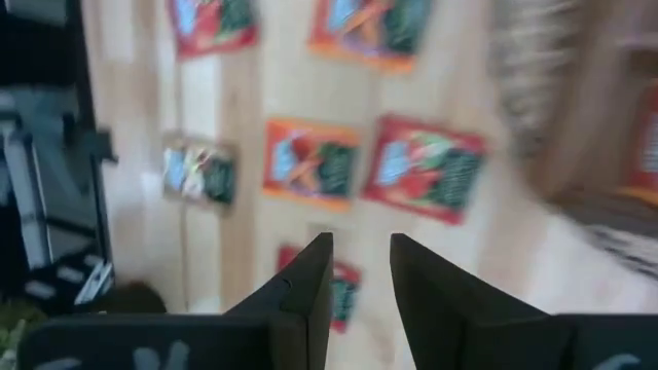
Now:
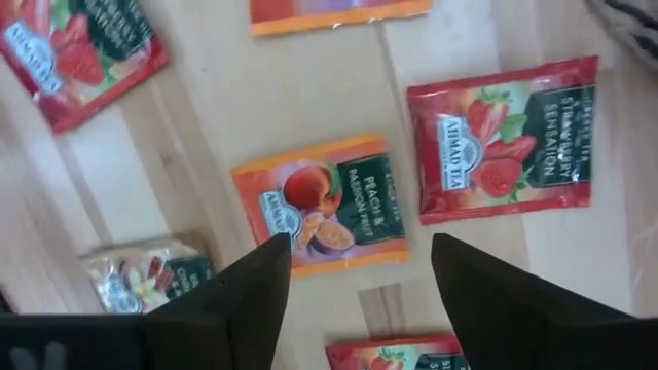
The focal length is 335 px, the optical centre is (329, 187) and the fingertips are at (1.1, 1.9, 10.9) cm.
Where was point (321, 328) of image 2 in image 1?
[278, 234]
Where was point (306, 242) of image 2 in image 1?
[292, 178]
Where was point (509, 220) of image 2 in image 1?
[411, 216]
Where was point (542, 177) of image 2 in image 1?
[439, 198]
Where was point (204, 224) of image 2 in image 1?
[238, 143]
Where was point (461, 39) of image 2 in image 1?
[422, 95]
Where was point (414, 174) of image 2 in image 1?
[366, 164]
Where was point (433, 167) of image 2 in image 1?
[378, 166]
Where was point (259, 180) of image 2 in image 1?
[281, 132]
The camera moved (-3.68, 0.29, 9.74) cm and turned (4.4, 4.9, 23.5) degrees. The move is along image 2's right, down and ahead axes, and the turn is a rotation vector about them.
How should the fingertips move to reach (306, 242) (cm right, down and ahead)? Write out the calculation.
In image 1: (292, 178)
Lens distortion: small
Corrected for the turn = (292, 178) rotated by (-4.4, -4.9, -23.5) degrees = (268, 225)
Disparity in x = 268 - 306 = -38 px
Pixels from centre = 268 - 329 = -61 px
Depth = (focal length * move right - pixels from centre * move ahead) / disparity = (335 * (-3.68) - (-61) * 9.74) / (-38) = (-1232.8 - (-594.14)) / (-38) = -638.66 / (-38) = 16.8 cm
Right of the camera = (x - centre x) * depth / focal length = (306 - 329) * 16.8 / 335 = -1.2 cm
Down from the camera = (y - centre y) * depth / focal length = (242 - 187) * 16.8 / 335 = 2.8 cm
Offset = (right, down, depth) - fingertips = (-1.2, 2.8, 16.8) - (1.1, 1.9, 10.9) = (-2.3, 0.9, 5.9) cm
Between the fingers? no
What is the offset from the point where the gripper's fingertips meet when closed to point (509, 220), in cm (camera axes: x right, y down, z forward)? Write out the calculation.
In image 1: (411, 216)
Lens distortion: small
Corrected for the turn = (411, 216) rotated by (-4.4, -4.9, -23.5) degrees = (392, 212)
Disparity in x = 392 - 509 = -117 px
Pixels from centre = 392 - 329 = 63 px
Depth = (focal length * move right - pixels from centre * move ahead) / disparity = (335 * (-3.68) - 63 * 9.74) / (-117) = (-1232.8 - 613.62) / (-117) = -1846.42 / (-117) = 15.8 cm
Right of the camera = (x - centre x) * depth / focal length = (509 - 329) * 15.8 / 335 = 8.5 cm
Down from the camera = (y - centre y) * depth / focal length = (220 - 187) * 15.8 / 335 = 1.6 cm
Offset = (right, down, depth) - fingertips = (8.5, 1.6, 15.8) - (1.1, 1.9, 10.9) = (7.4, -0.3, 4.9) cm
Between the fingers? no
